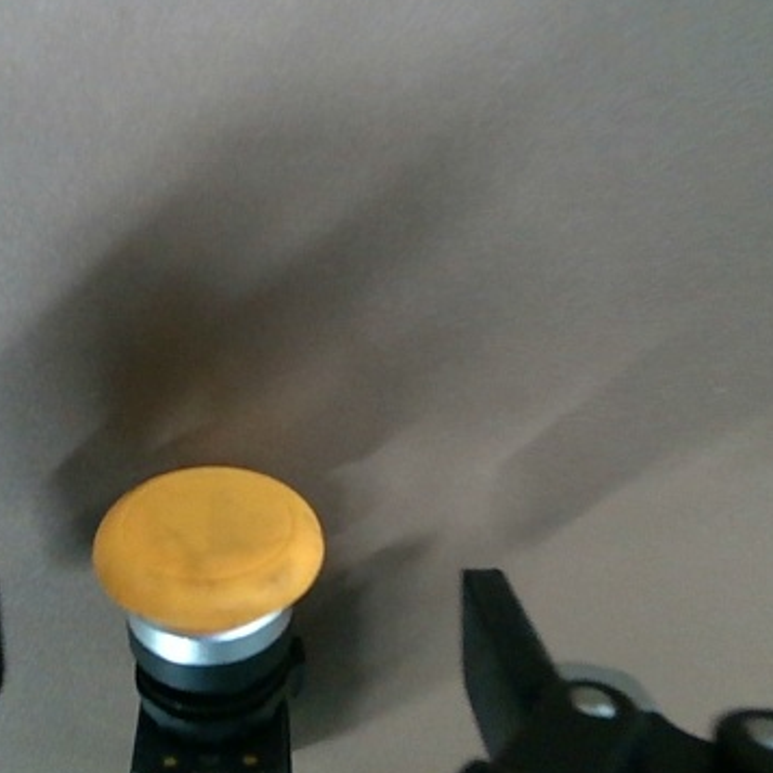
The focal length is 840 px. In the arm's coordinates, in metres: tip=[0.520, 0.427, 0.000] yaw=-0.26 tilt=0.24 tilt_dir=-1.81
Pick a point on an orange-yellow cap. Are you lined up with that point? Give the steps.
Orange-yellow cap: at (211, 548)
Spot straight below the gripper: (231, 592)
Error right in the picture: about -0.002 m
Error up in the picture: about 0.023 m
Picture right, in the arm's axes = (cos(yaw), sin(yaw)) = (cos(-0.26), sin(-0.26)) = (0.966, -0.257)
Picture up, in the arm's axes = (-sin(yaw), cos(yaw)) = (0.257, 0.966)
Move = error right * picture right + error up * picture up = -0.002 * (0.966, -0.257) + 0.023 * (0.257, 0.966) = (0.004, 0.023) m
New position = tip + move = (0.520, 0.427) + (0.004, 0.023) = (0.524, 0.450) m
Distance to move = sqrt(0.004^2 + 0.023^2) = 0.023 m
Lined up (within 0.02 m)? 0.023 >= 0.02, so no
